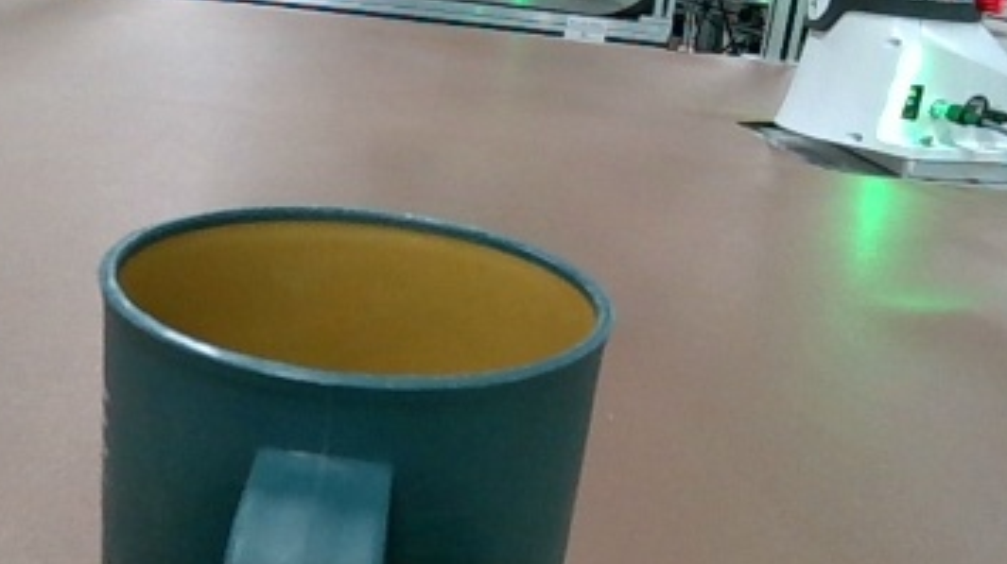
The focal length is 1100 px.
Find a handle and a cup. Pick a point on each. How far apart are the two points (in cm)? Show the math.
Handle: pixel (304, 539), depth ≈ 12.5 cm
Cup: pixel (350, 392), depth ≈ 13.3 cm
Gap across the image ≈ 1.6 cm
Depth gap = 13.3 - 12.5 = 0.8 cm
Distance = √(gap across the image² + depth gap²) = √(1.6² + 0.8²) = 1.8 cm
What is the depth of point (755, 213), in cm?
65.5
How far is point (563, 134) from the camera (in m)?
0.85
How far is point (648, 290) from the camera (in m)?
0.49
